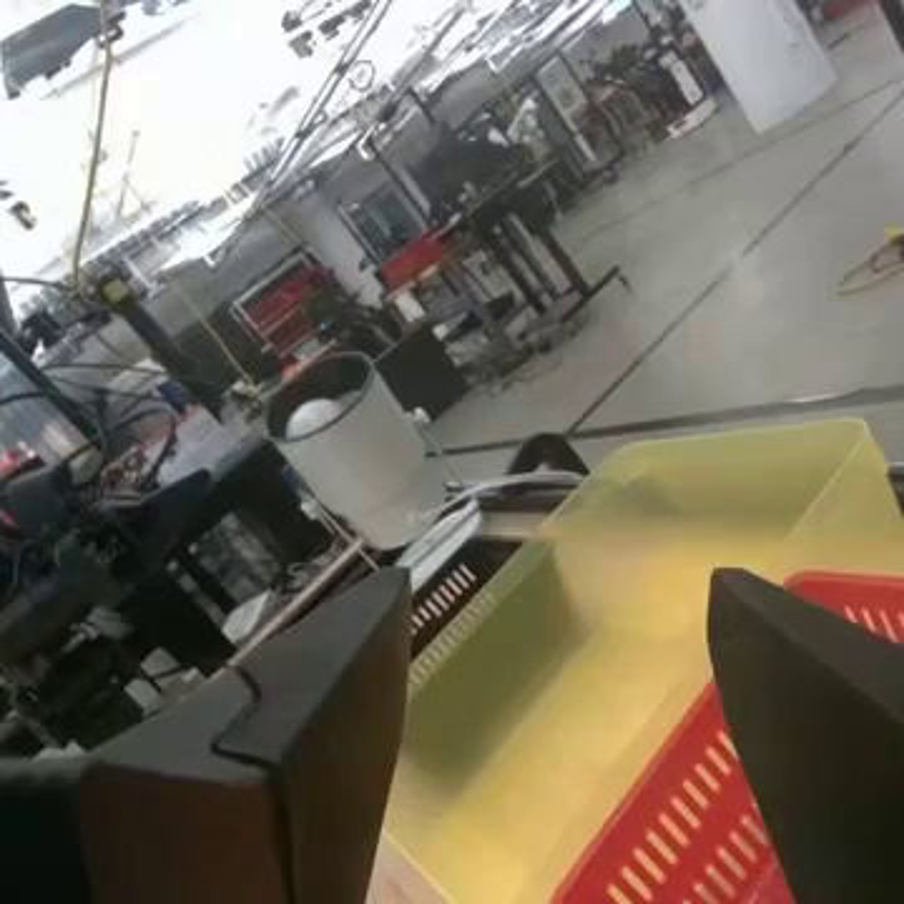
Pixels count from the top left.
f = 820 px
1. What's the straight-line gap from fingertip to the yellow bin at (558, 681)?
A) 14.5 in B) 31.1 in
A) 14.5 in
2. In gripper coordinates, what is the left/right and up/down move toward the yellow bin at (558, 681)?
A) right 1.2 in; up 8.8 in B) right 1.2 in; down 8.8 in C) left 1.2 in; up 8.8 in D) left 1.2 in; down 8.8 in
B) right 1.2 in; down 8.8 in
